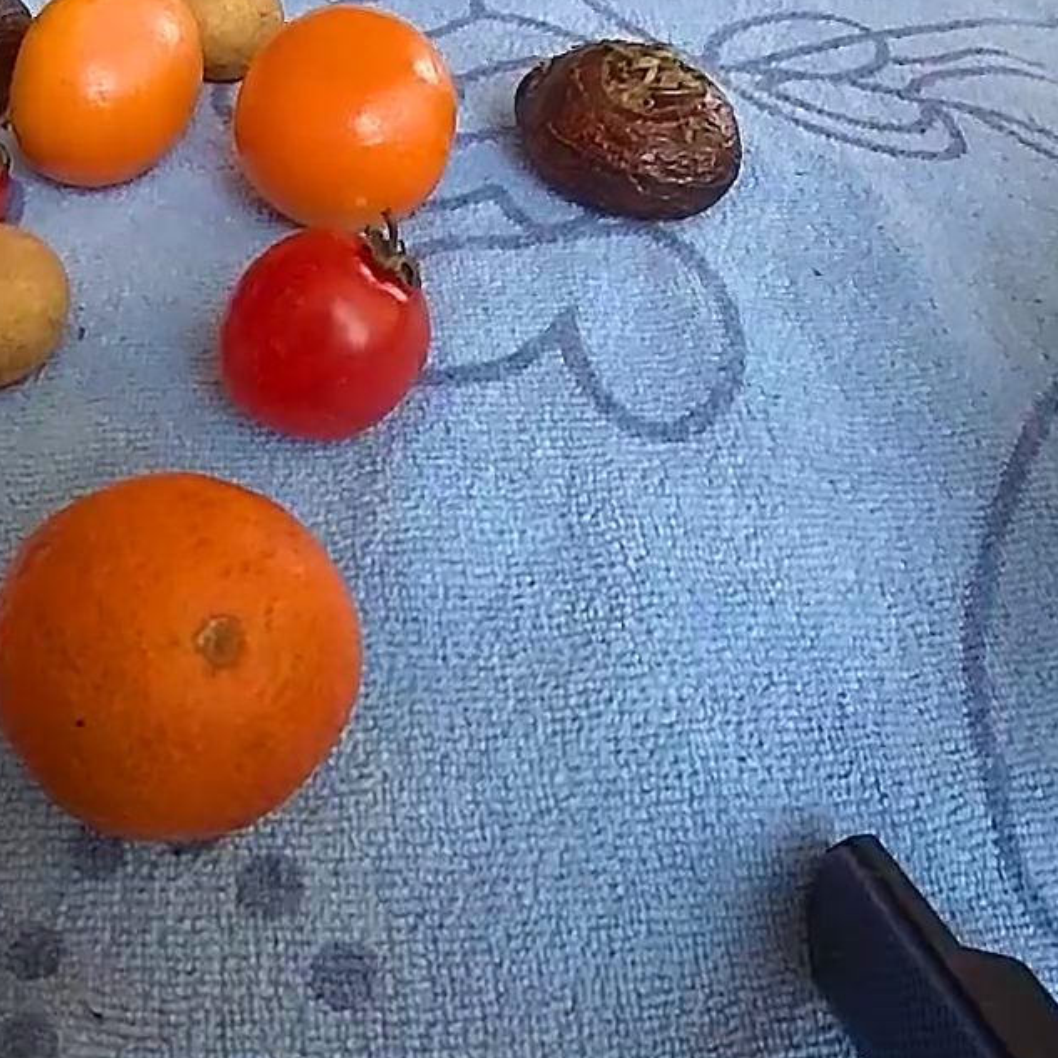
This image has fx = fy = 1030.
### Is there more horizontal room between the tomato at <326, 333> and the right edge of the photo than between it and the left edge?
yes

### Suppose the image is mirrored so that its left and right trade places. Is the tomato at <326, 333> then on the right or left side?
right

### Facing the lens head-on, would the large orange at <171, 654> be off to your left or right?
right

